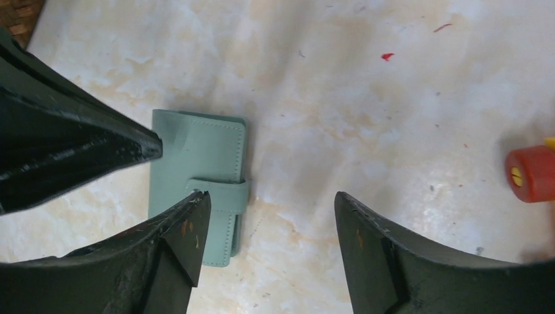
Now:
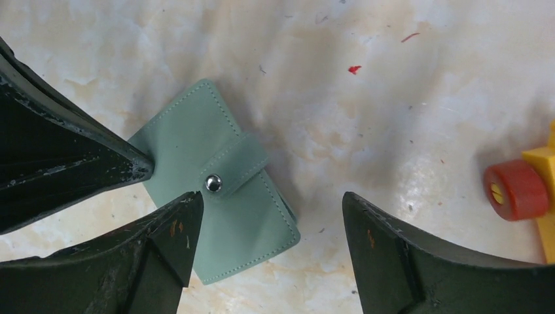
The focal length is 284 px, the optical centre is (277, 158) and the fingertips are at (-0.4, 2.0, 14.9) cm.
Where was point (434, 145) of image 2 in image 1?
[459, 130]
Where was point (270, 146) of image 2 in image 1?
[303, 124]
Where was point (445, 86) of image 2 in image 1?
[473, 74]
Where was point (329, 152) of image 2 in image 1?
[358, 132]
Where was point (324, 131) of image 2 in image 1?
[354, 113]
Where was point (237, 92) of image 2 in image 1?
[277, 74]
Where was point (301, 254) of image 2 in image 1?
[325, 225]
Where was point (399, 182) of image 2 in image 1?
[422, 163]
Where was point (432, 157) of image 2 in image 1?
[456, 141]
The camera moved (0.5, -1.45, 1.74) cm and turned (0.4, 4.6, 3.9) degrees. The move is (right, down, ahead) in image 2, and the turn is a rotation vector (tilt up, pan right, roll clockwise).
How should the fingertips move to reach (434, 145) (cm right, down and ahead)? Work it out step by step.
Match in image 1: (459, 130)
Lens distortion: small
Without the rotation = (459, 130) rotated by (-0.4, -4.6, -3.9) degrees = (426, 122)
Disparity in y = 122 − 145 = -23 px
Pixels from centre = 122 − 158 = -36 px
Depth = (focal length × move down − pixels from centre × move ahead) ÷ disparity = (284 × (-1.45) − (-36) × 1.74) ÷ (-23) = (-411.8 − (-62.64)) ÷ (-23) = -349.16 ÷ (-23) = 15.2 cm
Right of the camera = (x − centre x) × depth ÷ focal length = (434 − 277) × 15.2 ÷ 284 = 8.4 cm
Down from the camera = (y − centre y) × depth ÷ focal length = (145 − 158) × 15.2 ÷ 284 = -0.7 cm
Offset = (right, down, depth) − fingertips = (8.4, -0.7, 15.2) − (-0.4, 2.0, 14.9) = (8.8, -2.7, 0.3) cm
Between the fingers? no
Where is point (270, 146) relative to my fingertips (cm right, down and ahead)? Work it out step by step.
Match in image 1: (303, 124)
Lens distortion: small
Without the rotation = (303, 124) rotated by (-0.4, -4.6, -3.9) degrees = (278, 125)
Disparity in y = 125 − 146 = -21 px
Pixels from centre = 125 − 158 = -33 px
Depth = (focal length × move down − pixels from centre × move ahead) ÷ disparity = (284 × (-1.45) − (-33) × 1.74) ÷ (-21) = (-411.8 − (-57.42)) ÷ (-21) = -354.38 ÷ (-21) = 16.9 cm
Right of the camera = (x − centre x) × depth ÷ focal length = (270 − 277) × 16.9 ÷ 284 = -0.4 cm
Down from the camera = (y − centre y) × depth ÷ focal length = (146 − 158) × 16.9 ÷ 284 = -0.7 cm
Offset = (right, down, depth) − fingertips = (-0.4, -0.7, 16.9) − (-0.4, 2.0, 14.9) = (0.0, -2.7, 2.0) cm
Between the fingers? no
